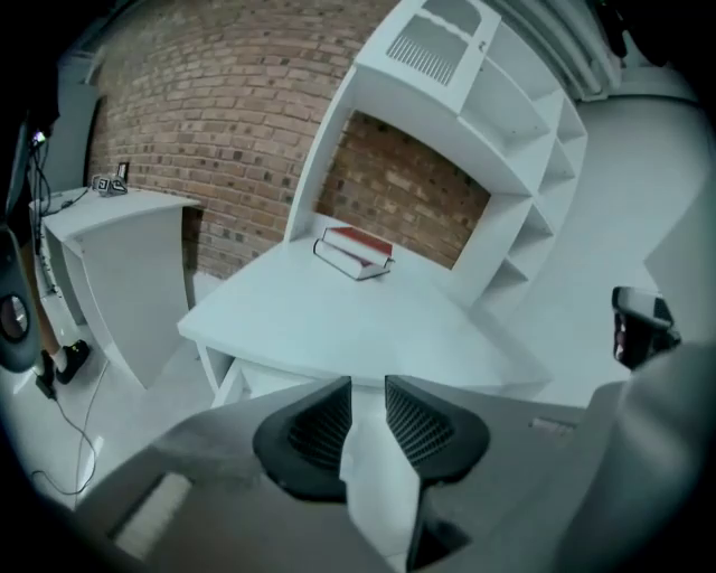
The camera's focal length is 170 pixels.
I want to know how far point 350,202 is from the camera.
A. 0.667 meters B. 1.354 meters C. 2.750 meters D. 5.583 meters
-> A
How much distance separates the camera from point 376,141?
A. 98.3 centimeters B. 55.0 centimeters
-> B
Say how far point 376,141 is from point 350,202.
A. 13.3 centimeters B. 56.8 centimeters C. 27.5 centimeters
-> C
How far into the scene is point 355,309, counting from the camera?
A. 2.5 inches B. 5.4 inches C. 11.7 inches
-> C
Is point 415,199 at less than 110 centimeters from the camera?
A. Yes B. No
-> A
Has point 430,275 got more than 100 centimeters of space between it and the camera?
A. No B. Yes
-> A
